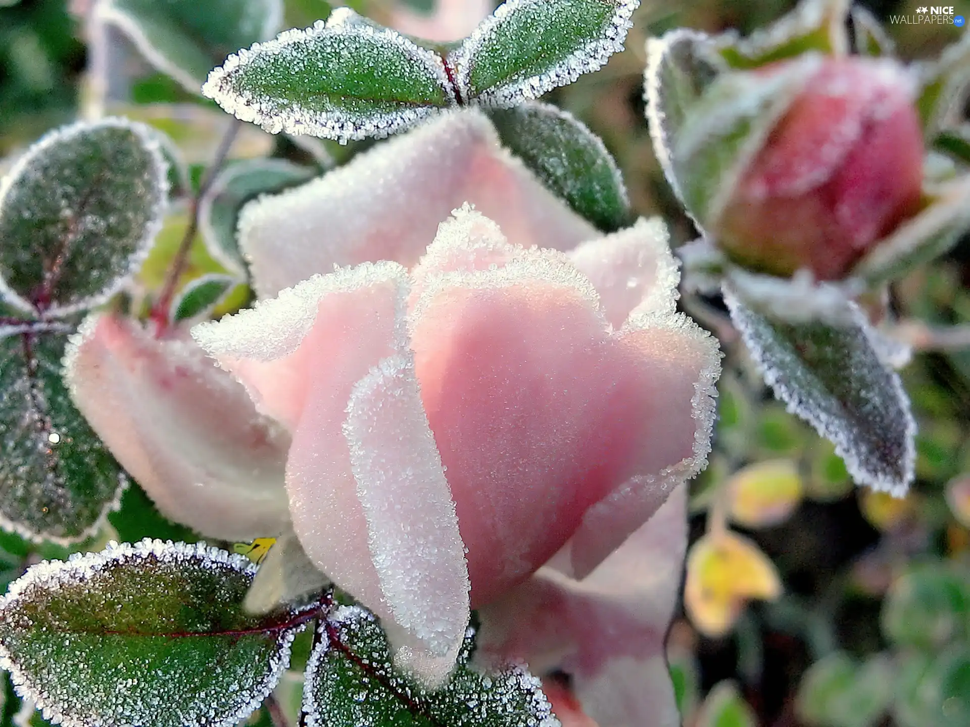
Tell me how wide the rose bud near (827, 171) is.

About 0.023 m

the pink petal near (545, 406) how wide

About 0.036 m

Estimate, in the real 3D scene, the distance from the pink petal near (545, 406) to the rose bud near (827, 171).

About 0.041 m

